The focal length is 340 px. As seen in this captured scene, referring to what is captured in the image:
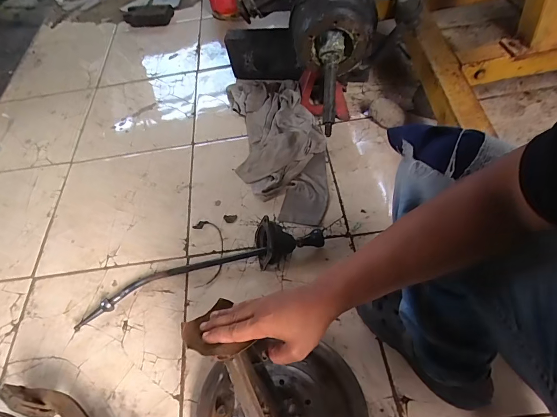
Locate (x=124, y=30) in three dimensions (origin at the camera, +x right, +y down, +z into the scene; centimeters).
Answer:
(-64.3, -74.5, 139.9)

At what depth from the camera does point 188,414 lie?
0.64 meters

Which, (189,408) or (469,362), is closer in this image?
(469,362)

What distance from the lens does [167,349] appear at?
708mm

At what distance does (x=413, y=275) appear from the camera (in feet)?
1.20

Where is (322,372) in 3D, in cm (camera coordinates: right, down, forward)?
(8.1, 30.3, 62.8)

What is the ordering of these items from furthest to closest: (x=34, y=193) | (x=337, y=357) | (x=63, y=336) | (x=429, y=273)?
1. (x=34, y=193)
2. (x=63, y=336)
3. (x=337, y=357)
4. (x=429, y=273)

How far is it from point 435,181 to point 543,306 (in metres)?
0.17

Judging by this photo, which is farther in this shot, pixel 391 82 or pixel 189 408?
pixel 391 82

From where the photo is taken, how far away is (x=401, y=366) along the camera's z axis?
652 mm

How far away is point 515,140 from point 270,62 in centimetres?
73.4

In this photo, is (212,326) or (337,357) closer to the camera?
(212,326)

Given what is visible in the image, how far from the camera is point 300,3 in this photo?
0.69 meters

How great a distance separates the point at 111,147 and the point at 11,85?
589 mm

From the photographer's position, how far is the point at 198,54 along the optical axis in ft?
4.32

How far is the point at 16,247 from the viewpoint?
86.3 cm

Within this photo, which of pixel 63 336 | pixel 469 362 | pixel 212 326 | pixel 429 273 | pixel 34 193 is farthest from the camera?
pixel 34 193

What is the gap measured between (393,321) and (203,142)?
742 mm

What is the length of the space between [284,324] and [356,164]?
24.88 inches

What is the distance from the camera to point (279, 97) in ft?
3.38

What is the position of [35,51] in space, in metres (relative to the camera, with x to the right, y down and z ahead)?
(-1.008, -0.654, 1.372)

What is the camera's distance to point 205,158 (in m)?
1.02

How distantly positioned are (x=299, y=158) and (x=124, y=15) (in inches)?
45.48
